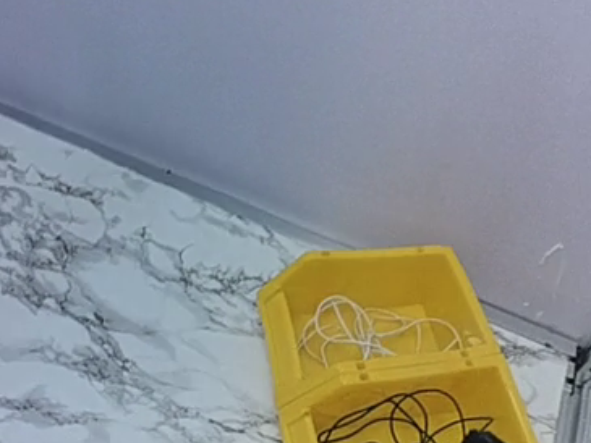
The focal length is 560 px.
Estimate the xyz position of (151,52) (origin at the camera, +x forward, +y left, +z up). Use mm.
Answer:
(565, 152, 181)

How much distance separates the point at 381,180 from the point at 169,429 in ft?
1.001

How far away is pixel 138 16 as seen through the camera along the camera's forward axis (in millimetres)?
543

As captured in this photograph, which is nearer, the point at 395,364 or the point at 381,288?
the point at 395,364

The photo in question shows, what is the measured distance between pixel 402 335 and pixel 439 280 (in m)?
0.063

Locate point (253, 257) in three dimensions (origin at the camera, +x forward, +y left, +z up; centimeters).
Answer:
(57.0, 4.3, -3.7)

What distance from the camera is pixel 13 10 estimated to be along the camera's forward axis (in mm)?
608

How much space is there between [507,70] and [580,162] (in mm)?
106

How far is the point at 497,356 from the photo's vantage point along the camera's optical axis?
16.65 inches

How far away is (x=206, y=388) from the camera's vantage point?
45.5 cm

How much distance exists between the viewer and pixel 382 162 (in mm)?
535

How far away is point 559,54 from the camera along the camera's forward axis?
40.2 centimetres

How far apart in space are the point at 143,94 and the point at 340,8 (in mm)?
264

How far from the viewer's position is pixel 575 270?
51.3cm

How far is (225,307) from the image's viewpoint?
51.8cm

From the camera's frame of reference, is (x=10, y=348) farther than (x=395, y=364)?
Yes

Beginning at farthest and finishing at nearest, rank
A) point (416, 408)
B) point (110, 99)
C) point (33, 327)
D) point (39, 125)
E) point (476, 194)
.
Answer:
1. point (39, 125)
2. point (110, 99)
3. point (476, 194)
4. point (33, 327)
5. point (416, 408)

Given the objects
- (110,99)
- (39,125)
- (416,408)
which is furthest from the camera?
(39,125)

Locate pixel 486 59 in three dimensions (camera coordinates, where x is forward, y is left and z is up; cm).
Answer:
(43.2, -16.0, 13.1)

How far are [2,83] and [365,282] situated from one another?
57.4 centimetres

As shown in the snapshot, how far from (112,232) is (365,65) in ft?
1.011

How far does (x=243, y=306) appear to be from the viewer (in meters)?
0.524

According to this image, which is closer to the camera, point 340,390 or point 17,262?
point 340,390
